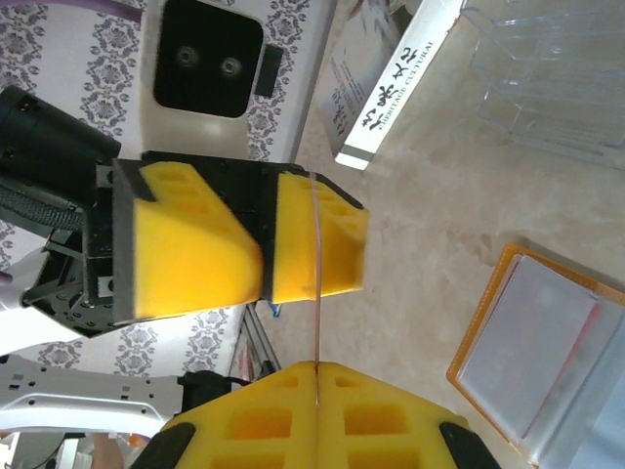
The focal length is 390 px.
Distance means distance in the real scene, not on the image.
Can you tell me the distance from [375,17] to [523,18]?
18.0cm

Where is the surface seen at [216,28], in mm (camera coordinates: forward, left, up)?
(151, 38, 83)

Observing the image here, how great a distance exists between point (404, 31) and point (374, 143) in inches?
4.55

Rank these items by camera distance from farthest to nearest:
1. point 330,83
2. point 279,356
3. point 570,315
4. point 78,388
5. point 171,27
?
point 279,356
point 330,83
point 78,388
point 570,315
point 171,27

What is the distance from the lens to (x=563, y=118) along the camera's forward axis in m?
0.229

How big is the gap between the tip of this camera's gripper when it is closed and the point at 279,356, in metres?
0.525

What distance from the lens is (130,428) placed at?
442 mm

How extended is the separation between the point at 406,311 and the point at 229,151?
22.0 cm

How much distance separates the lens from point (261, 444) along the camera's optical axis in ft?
0.193

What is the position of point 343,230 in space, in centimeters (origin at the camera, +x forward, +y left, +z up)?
(12.9, -1.0, 0.3)

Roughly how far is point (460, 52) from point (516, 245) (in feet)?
0.621

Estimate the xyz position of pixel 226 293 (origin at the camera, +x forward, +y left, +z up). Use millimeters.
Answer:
(104, 24, -15)

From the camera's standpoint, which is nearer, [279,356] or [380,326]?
[380,326]

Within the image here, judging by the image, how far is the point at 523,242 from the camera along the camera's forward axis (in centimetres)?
23.9

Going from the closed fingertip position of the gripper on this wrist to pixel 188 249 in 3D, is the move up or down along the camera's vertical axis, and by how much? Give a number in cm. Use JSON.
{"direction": "up", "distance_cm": 3.2}

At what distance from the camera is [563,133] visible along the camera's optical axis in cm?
22.8

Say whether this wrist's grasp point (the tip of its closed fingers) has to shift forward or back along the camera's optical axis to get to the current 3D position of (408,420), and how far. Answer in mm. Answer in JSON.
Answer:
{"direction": "back", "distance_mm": 29}

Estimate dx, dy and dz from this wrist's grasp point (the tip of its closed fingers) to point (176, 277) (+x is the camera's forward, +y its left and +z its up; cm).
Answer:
(1.2, 3.8, 2.5)

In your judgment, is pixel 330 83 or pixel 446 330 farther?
pixel 330 83

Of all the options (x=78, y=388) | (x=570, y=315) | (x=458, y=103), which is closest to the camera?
(x=570, y=315)

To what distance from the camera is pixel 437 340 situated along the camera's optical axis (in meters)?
0.291

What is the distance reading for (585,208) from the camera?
20.8cm

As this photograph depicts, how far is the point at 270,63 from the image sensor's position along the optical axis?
0.168m

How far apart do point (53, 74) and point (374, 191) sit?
1.873 feet

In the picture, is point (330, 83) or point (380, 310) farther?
point (330, 83)

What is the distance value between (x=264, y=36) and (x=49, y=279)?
0.222m

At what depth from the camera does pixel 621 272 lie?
0.609 feet
